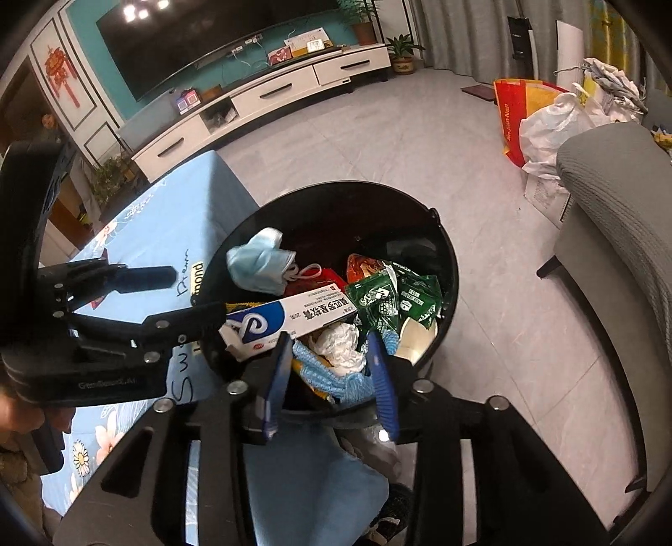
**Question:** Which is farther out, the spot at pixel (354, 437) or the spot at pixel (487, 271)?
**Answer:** The spot at pixel (487, 271)

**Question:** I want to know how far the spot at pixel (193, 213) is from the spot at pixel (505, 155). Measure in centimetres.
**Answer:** About 113.3 centimeters

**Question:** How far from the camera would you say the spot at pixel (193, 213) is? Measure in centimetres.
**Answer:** About 32.6 centimeters

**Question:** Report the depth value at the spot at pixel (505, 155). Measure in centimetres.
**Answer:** About 83.0 centimeters

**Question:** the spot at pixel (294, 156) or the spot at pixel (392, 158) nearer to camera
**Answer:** The spot at pixel (392, 158)

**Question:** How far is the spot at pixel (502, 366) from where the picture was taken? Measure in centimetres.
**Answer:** About 46.5 centimeters

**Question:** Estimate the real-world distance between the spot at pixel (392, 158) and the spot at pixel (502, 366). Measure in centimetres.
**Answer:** About 86.8 centimeters

